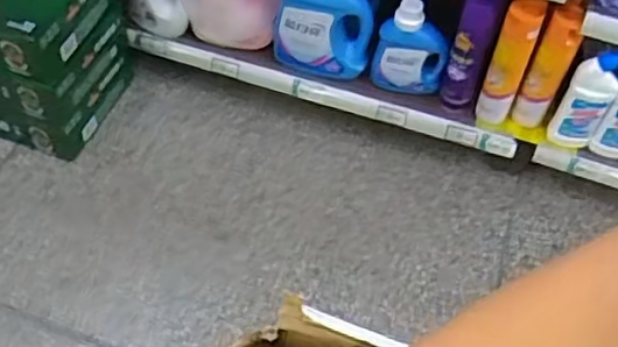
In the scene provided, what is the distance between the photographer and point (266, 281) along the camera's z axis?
137.5 cm

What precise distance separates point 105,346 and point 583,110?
3.255 feet

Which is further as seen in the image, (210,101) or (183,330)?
(210,101)

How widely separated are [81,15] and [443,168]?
2.718 ft

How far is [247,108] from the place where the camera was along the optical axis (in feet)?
5.552

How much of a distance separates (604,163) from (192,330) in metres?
0.876

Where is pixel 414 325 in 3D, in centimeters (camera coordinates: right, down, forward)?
(19.2, 27.4, 138.1)

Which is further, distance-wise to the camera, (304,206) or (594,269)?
(304,206)

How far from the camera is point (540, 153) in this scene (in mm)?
1523

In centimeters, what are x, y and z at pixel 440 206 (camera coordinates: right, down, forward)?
(27.6, 6.6, 156.6)

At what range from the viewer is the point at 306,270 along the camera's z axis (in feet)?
4.548

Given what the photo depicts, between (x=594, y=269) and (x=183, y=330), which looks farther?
(x=183, y=330)

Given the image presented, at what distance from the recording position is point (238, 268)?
4.837ft

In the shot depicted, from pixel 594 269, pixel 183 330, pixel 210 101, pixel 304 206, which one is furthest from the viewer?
pixel 210 101

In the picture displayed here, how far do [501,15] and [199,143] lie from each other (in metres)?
0.731

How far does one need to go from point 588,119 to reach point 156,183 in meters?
0.904

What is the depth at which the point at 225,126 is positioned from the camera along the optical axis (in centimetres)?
168.1

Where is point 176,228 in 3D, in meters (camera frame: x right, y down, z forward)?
(-0.266, 0.107, 1.492)

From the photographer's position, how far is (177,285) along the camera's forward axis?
55.10 inches

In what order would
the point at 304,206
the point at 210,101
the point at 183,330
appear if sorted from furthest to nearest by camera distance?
1. the point at 210,101
2. the point at 304,206
3. the point at 183,330

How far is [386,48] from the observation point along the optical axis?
1470 mm

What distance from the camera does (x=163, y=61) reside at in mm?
1679

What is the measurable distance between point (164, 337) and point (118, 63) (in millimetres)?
629
